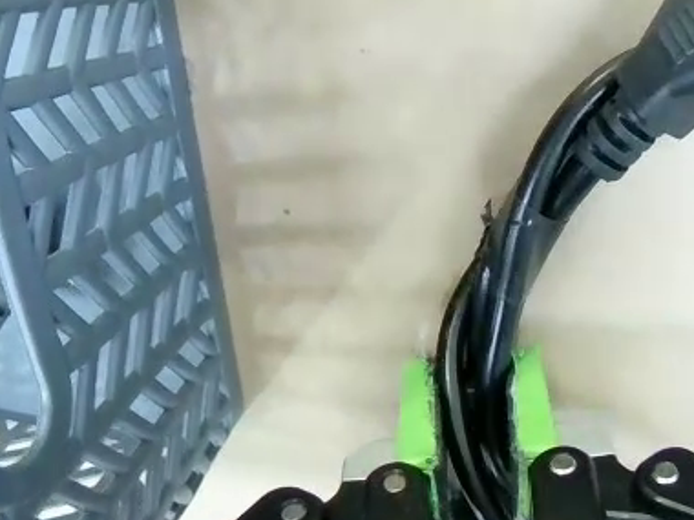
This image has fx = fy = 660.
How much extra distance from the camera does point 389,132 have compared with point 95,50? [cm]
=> around 2.8cm
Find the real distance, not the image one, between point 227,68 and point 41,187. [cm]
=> around 6.3cm
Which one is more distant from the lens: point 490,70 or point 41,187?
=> point 490,70
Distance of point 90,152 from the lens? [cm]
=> around 12.0cm
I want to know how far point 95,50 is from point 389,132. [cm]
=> around 6.7cm
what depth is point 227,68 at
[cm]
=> around 15.3cm
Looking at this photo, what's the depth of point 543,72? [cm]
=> around 13.4cm
